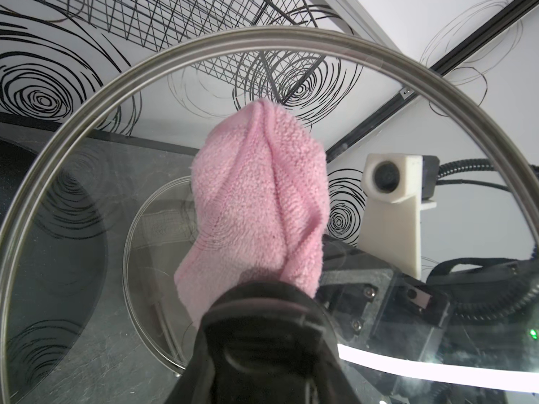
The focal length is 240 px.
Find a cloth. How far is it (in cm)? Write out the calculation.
Pixel: (259, 180)
Edges: (195, 207), (324, 227)
Size in the image = sqrt((324 - 195)^2 + (227 - 207)^2) = 131 px
Real size: about 6.1 cm
Depth = focal length * real size / size in the image = 240 * 6.1 / 131 = 11.2 cm
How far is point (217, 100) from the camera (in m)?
0.545
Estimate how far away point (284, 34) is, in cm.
13.4
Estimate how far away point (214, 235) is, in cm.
11.4
